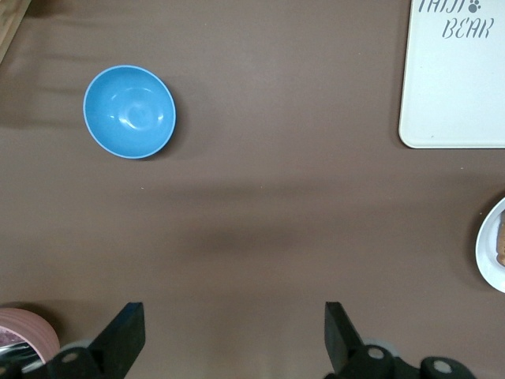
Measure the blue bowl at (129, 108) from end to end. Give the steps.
Actual span ≈ 13.5 cm
Endpoints: (129, 65), (129, 158)
Span in the image = 158 - 65 = 93 px
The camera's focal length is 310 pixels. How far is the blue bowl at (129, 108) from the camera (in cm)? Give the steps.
Depth = focal length · actual span / span in the image = 310 · 13.5 / 93 = 45.0 cm
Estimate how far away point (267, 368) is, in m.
0.62
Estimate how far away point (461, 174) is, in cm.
54.8
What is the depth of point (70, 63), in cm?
47.9
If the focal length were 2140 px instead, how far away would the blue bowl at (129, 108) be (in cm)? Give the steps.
Depth = focal length · actual span / span in the image = 2140 · 13.5 / 93 = 310.6 cm
